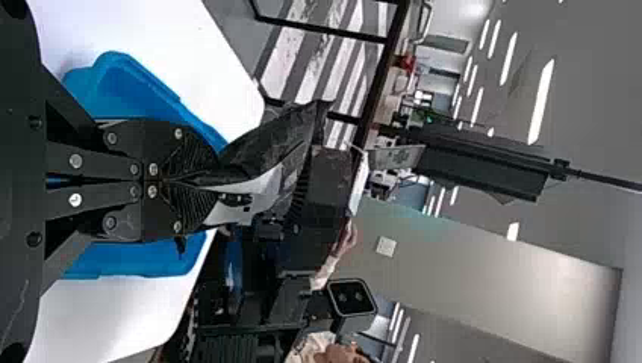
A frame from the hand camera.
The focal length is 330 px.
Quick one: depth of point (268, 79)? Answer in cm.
247 cm
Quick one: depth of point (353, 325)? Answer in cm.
32 cm
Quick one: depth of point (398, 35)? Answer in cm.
149 cm
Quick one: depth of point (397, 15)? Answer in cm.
151 cm
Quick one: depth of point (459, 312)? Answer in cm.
227 cm
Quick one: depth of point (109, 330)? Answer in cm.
52 cm
